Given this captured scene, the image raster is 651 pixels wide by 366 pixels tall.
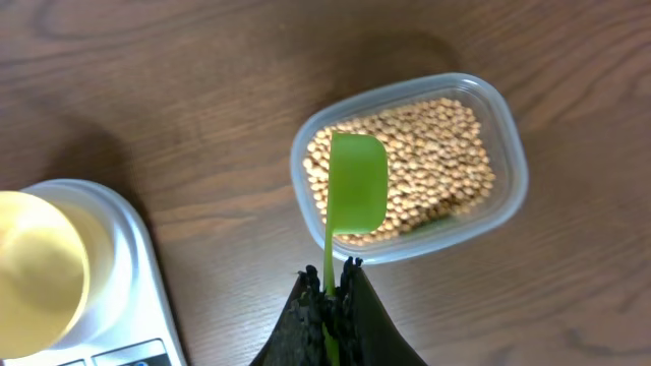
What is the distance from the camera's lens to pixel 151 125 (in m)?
0.315

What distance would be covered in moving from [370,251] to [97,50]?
0.322 metres

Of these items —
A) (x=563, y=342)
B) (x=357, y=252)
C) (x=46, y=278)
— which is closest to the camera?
(x=357, y=252)

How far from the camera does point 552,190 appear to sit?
0.981ft

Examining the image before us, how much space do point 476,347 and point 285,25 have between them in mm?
347

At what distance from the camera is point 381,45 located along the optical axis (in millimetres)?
308

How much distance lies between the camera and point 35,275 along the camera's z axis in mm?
269

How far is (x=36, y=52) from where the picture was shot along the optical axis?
32.1cm

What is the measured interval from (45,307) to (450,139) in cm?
35.3

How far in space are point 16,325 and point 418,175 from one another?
33.3cm

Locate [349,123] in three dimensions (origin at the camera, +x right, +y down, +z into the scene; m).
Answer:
(0.020, -0.043, 0.248)

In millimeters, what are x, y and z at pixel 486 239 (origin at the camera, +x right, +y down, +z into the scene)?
(150, 53, 301)

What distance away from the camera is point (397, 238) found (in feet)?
0.803

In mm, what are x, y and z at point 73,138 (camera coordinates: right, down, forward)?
(-242, -41, 318)

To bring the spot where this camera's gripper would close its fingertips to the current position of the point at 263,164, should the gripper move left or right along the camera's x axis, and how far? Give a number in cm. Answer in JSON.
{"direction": "left", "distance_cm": 5.5}

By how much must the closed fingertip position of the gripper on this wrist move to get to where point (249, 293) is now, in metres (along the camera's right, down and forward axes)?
(-0.068, 0.070, 0.213)

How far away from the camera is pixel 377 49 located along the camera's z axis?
308 mm

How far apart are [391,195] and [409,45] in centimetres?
15.2

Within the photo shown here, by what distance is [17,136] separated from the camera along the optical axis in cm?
32.0

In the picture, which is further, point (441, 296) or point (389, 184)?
point (441, 296)

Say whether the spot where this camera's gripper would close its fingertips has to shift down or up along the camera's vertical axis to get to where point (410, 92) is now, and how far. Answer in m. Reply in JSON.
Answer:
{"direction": "up", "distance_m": 0.100}

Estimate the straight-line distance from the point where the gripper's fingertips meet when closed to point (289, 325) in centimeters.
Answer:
2.6

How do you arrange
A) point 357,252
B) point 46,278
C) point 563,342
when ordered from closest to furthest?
point 357,252 < point 46,278 < point 563,342

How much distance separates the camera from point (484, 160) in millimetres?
255

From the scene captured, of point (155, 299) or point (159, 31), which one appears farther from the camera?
point (159, 31)

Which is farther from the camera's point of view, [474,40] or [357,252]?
[474,40]

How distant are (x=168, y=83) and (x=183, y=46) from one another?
0.039 m
